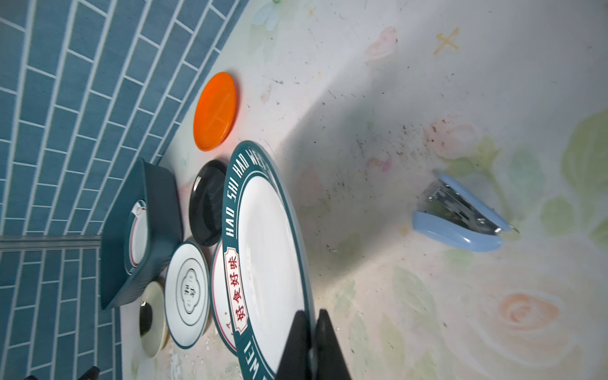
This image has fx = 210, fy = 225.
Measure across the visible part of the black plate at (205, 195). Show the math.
Real size ≈ 15.2 cm
Opposite edges: (203, 245), (209, 161)
Size in the image = √((209 - 203)² + (245 - 161)²) = 84 px
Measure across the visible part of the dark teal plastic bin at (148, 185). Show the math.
Real size ≈ 37.8 cm
Opposite edges: (106, 308), (171, 173)
Size in the image = √((171 - 106)² + (308 - 173)²) = 150 px
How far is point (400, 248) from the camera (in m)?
0.210
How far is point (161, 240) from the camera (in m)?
0.435
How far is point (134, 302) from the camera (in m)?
0.627
